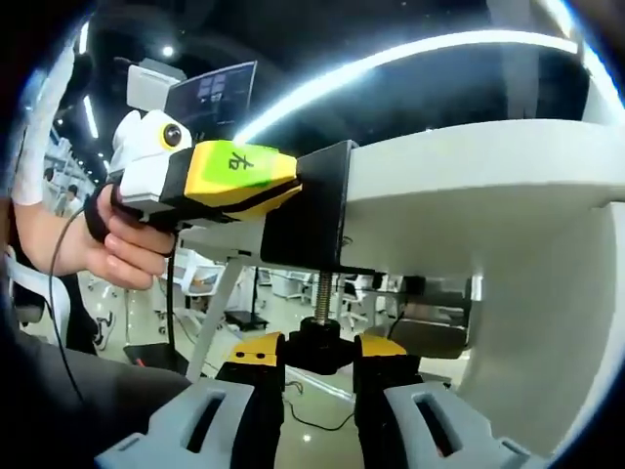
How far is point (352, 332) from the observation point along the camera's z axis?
2.15 metres

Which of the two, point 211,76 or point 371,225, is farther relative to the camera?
point 211,76

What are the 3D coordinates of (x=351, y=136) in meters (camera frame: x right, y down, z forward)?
(0.482, -1.681, 3.187)

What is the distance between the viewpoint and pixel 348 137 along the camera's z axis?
321.5 centimetres

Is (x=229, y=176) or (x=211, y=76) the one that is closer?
(x=229, y=176)

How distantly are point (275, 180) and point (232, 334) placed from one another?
191.1 cm

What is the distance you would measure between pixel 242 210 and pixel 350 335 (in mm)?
2284

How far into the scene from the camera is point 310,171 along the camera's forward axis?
0.09 m

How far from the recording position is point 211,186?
7.3 centimetres

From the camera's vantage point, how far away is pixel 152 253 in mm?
123

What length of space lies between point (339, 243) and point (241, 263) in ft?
2.33

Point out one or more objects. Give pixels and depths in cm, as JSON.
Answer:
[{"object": "white tabletop", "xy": [469, 166], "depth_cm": 4.7}, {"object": "black knob", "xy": [322, 346], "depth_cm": 8.9}, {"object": "black clamp fixture", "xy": [314, 209], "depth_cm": 8.3}, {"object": "threaded screw", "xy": [322, 294], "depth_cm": 10.0}]

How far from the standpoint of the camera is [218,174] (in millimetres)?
74

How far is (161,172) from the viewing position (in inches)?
3.00

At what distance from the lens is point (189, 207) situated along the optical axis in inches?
3.57

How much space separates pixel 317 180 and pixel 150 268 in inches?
5.80

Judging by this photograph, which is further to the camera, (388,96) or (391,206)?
(388,96)

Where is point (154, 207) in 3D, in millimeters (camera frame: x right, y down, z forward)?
(-92, -15, 85)
